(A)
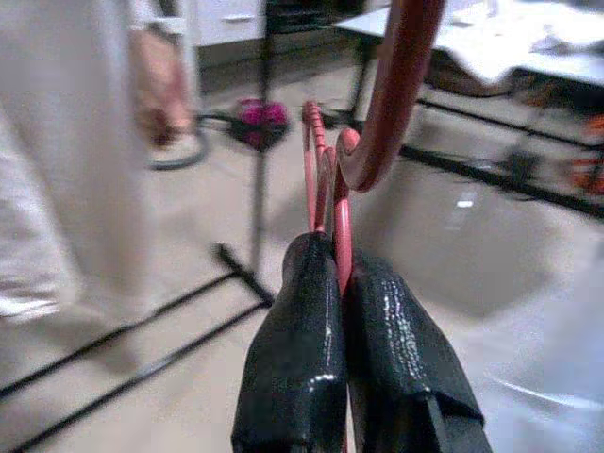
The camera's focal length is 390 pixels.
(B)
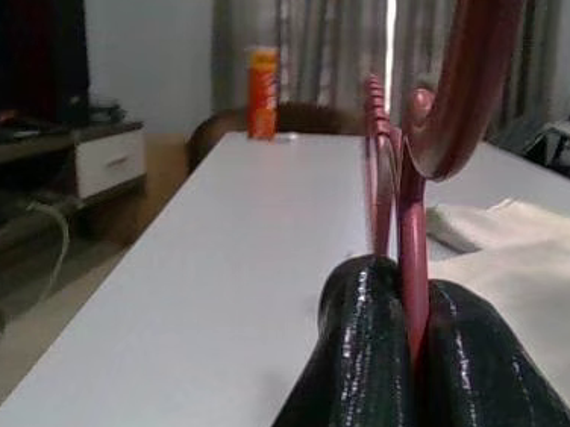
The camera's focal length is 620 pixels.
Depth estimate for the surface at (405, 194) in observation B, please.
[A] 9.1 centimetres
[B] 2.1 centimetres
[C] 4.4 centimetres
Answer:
[A] 9.1 centimetres
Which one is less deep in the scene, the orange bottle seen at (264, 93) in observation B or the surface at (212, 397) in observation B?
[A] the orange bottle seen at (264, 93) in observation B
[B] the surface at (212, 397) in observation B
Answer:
[B] the surface at (212, 397) in observation B
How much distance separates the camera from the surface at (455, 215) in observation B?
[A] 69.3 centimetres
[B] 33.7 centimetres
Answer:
[A] 69.3 centimetres
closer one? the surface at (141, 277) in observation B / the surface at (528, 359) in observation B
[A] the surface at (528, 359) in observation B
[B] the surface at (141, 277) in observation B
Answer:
[A] the surface at (528, 359) in observation B
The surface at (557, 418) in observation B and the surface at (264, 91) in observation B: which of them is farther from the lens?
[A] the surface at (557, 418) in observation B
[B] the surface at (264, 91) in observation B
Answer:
[B] the surface at (264, 91) in observation B
